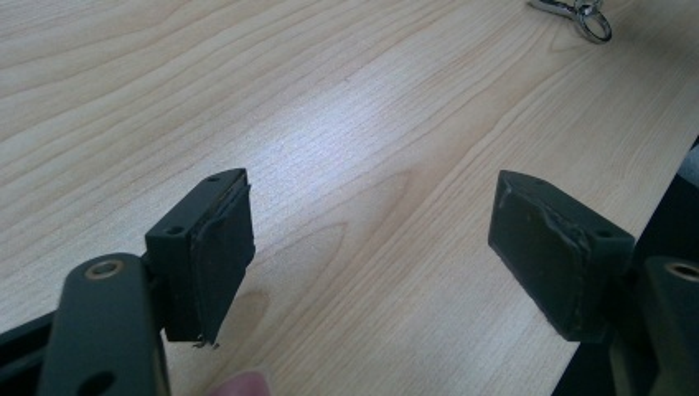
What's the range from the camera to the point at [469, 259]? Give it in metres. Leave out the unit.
0.150
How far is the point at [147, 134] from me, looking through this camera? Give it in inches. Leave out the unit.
5.4
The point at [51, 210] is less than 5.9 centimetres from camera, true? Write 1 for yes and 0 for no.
0
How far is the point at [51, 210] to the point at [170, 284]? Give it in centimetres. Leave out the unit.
7.8
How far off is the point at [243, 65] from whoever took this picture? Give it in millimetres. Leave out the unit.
160
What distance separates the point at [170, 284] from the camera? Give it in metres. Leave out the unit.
0.075
